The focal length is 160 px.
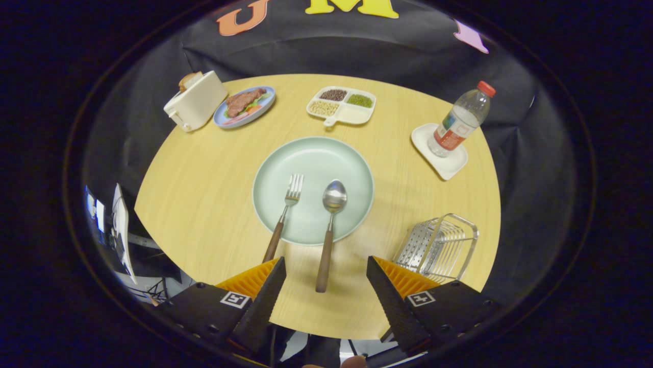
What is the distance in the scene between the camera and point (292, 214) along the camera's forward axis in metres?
0.260

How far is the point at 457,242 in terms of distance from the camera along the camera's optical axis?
226mm

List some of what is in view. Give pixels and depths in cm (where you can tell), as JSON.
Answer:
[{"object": "spoon", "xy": [329, 225], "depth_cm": 24.1}, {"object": "wire cutlery holder", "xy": [438, 245]}, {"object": "pale green plate", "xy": [352, 168], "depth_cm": 28.8}, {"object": "water bottle", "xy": [461, 120]}, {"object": "toaster", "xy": [196, 99]}, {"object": "fork", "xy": [292, 198], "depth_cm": 27.1}]

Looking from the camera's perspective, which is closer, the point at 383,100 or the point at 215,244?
the point at 215,244

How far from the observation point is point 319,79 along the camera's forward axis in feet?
1.512

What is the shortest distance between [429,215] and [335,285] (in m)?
0.211

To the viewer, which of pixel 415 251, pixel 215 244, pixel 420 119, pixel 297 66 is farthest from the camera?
pixel 297 66

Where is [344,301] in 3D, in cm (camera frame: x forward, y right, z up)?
(20.0, 2.1, -20.8)

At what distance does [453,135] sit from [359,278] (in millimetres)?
335

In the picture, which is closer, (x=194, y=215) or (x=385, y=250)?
(x=385, y=250)

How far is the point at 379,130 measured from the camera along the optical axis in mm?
343

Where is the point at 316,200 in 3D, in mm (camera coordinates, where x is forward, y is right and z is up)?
(271, -24, -24)

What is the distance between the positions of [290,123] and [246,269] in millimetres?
367

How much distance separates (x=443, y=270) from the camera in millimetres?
205

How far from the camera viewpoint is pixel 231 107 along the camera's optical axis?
346mm

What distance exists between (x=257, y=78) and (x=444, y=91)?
79.8 centimetres

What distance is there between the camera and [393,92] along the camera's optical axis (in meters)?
0.420

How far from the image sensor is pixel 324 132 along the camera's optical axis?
1.123 feet
